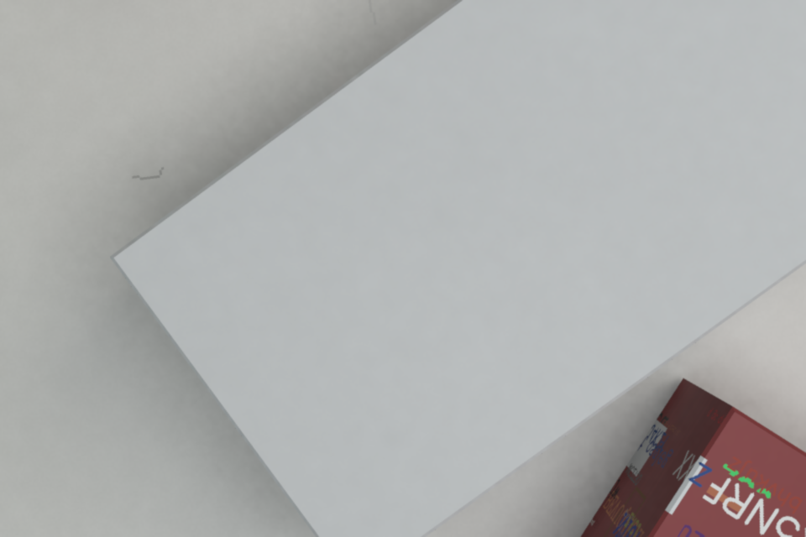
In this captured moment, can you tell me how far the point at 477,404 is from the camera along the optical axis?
24.4 cm

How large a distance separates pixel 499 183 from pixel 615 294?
0.034 m

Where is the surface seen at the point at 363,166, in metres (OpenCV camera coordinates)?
(-0.008, -0.022, 0.243)

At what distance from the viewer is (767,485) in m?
0.251

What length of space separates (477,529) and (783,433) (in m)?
0.084

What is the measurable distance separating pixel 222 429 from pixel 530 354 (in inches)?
3.84

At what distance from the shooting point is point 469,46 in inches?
9.52

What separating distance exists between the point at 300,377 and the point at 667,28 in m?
0.107

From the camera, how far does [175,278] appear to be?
0.802ft

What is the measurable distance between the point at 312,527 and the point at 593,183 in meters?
0.095

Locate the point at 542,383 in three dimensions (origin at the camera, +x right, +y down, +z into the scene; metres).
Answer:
(0.030, 0.025, 0.244)

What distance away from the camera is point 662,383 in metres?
0.300

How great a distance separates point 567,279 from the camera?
0.243 meters

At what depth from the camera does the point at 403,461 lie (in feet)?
0.804

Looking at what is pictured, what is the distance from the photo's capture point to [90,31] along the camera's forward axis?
0.980 ft

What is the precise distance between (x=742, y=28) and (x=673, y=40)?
15 mm

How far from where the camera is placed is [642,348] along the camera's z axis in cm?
24.3

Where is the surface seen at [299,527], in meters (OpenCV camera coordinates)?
(-0.027, 0.068, 0.303)
